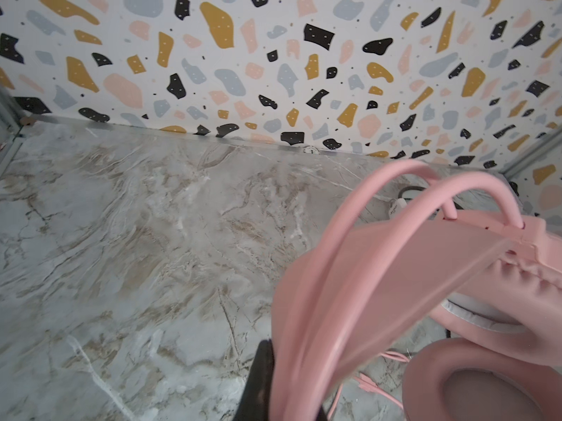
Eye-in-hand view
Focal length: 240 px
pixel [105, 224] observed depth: 0.362 metres
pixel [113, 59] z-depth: 0.399 metres
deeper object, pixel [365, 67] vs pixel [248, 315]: pixel [365, 67]
